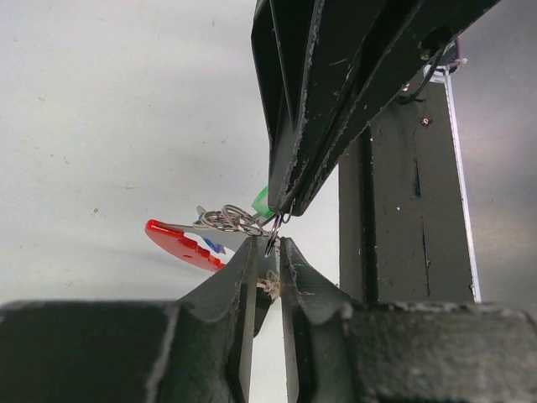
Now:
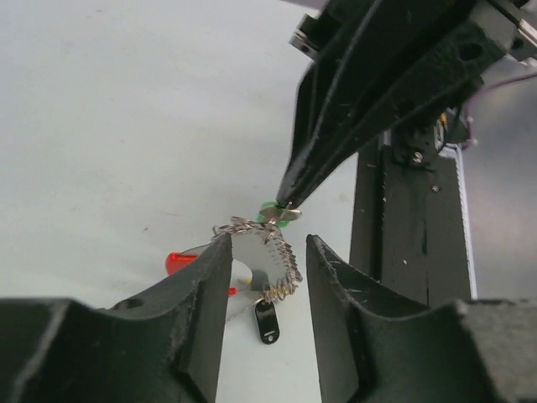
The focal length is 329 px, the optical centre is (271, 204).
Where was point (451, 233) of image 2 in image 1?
[444, 171]
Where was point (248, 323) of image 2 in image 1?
hidden
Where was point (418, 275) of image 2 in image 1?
[412, 222]
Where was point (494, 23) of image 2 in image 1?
out of view
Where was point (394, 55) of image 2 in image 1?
moved
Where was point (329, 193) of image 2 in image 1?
hidden
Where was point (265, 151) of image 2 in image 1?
[229, 94]
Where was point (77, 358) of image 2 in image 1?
on the gripper
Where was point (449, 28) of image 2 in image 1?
moved
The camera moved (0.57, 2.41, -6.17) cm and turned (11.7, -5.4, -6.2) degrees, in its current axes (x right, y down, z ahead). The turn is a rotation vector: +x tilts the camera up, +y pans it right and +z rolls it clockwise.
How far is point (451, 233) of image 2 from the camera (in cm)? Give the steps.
Same point in image 1: (444, 171)
Lens distortion: small
Without the rotation = (444, 171) rotated by (-11.7, 5.4, 6.2) degrees = (486, 260)
Shift in x = 486 − 451 = 35 px
Pixels from centre = 486 − 271 = 215 px
Depth = (focal length × move right − pixels from centre × move ahead) / shift = (329 × 0.57 − 215 × (-6.17)) / 35 = (187.53 − (-1326.55)) / 35 = 1514.08 / 35 = 43.3 cm
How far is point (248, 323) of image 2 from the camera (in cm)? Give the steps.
Same point in image 1: hidden, so can't triangulate
Estimated depth ≈ 35.5 cm
